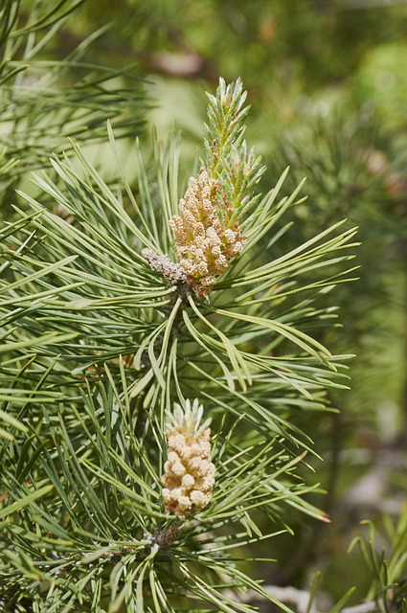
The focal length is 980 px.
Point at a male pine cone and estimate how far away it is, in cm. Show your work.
Pixel: (188, 463)
Endpoints: (184, 516), (189, 401)
Apparent size = sqrt((189 - 184)^2 + (516 - 401)^2) = 115 px
Actual size ≈ 3.9 cm
Depth = focal length * actual size / apparent size = 980 * 3.9 / 115 = 33.2 cm
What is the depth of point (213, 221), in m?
0.36
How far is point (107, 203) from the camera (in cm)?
36.6
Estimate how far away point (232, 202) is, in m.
0.35
